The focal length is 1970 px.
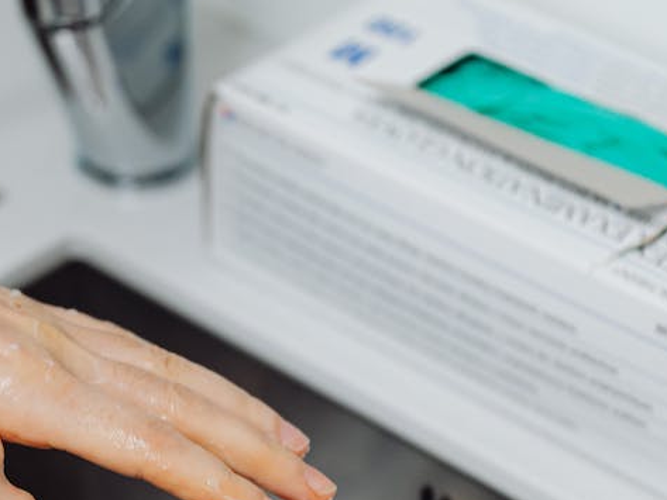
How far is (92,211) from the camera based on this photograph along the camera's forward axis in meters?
1.12

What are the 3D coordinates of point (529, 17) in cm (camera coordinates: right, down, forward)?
(10, -12, 106)

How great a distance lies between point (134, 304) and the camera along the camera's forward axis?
1.10m

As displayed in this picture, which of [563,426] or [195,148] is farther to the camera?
[195,148]

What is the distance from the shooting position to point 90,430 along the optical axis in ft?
2.65

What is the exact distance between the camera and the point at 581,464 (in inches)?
38.3

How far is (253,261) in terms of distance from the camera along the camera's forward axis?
1.06 m

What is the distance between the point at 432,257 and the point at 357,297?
7 centimetres

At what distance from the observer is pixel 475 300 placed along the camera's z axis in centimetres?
95

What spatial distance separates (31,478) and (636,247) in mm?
375

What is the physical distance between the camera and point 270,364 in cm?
105

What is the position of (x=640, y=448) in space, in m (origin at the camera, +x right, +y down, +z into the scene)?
(0.14, 0.09, 0.93)

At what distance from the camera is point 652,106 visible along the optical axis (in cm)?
99

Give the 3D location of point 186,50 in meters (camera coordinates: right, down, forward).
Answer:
(-0.08, -0.11, 1.11)

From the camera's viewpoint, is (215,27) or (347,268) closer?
(347,268)

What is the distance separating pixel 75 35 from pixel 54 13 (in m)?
0.02

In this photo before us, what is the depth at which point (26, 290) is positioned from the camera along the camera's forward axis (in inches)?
43.2

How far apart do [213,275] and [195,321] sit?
28 mm

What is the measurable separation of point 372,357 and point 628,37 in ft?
0.71

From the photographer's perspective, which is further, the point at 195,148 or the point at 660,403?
the point at 195,148

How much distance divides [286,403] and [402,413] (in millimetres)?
80
